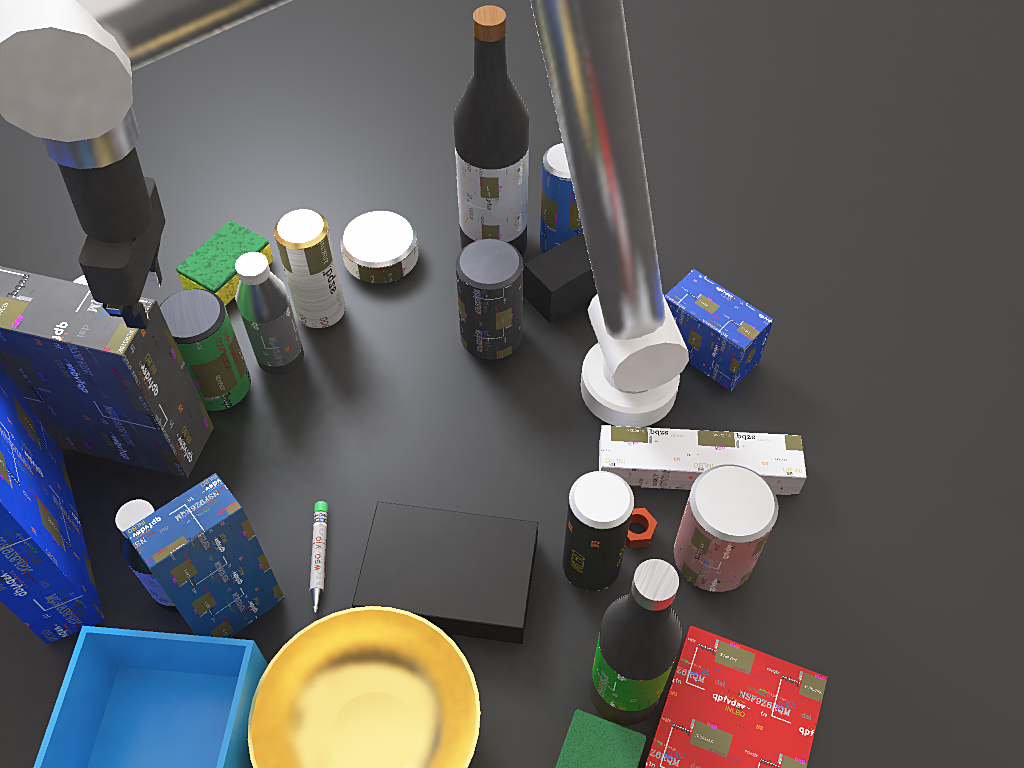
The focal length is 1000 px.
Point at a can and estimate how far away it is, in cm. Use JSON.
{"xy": [490, 298], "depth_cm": 97.2}
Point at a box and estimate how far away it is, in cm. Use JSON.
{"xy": [718, 328], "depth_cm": 99.2}
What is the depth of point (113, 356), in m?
0.816
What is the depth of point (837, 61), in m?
1.342
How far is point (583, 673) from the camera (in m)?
0.869
